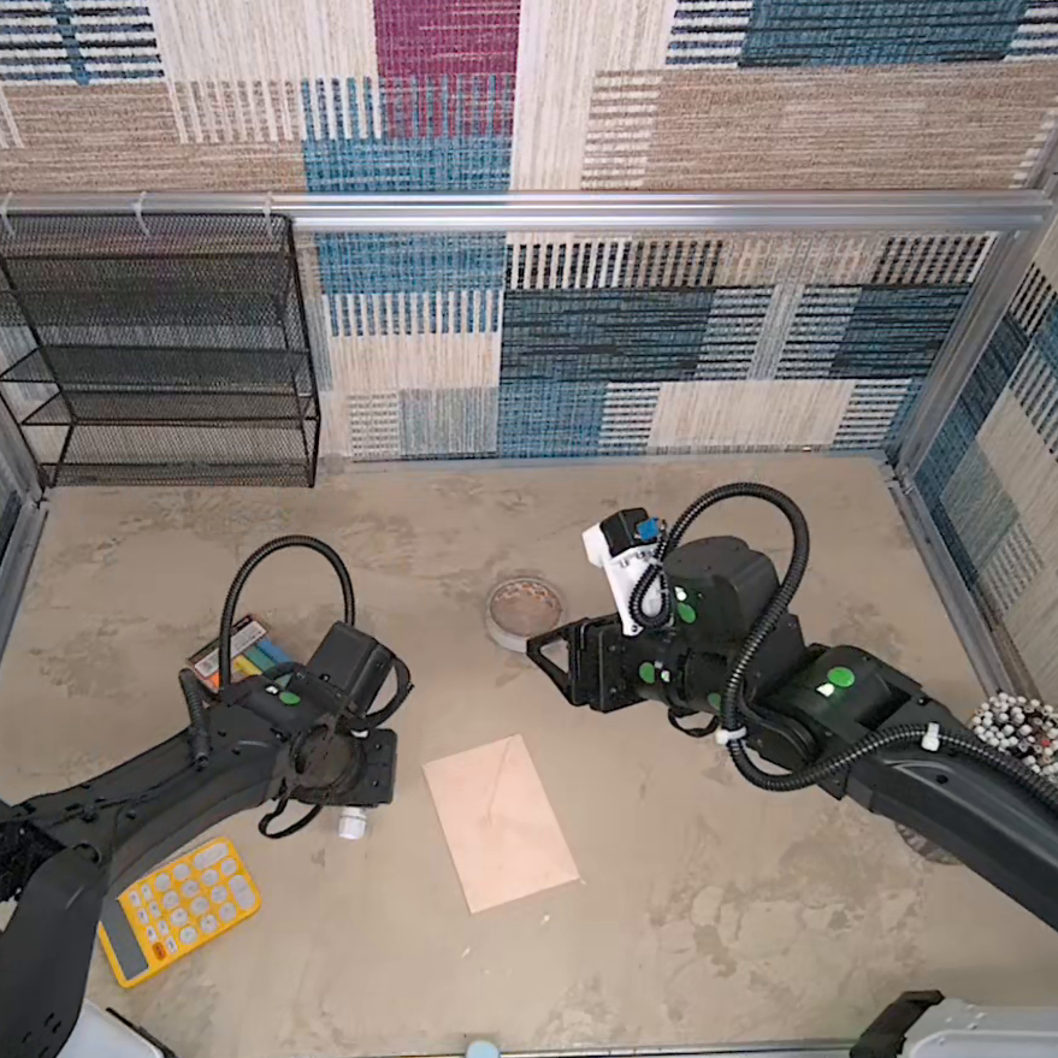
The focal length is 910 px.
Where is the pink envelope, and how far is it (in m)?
(503, 832), 0.901 m
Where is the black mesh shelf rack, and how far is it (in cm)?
(142, 348), 111.3 cm
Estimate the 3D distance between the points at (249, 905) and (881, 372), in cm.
97.4
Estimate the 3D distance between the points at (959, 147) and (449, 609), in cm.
72.4
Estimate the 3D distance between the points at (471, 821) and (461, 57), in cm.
73.3
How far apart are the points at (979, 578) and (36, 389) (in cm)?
119.5
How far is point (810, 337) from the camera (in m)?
1.122
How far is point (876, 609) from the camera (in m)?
1.079
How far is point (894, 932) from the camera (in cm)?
85.1
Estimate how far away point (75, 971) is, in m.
0.464
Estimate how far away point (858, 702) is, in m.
0.541
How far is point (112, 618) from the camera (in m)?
1.085
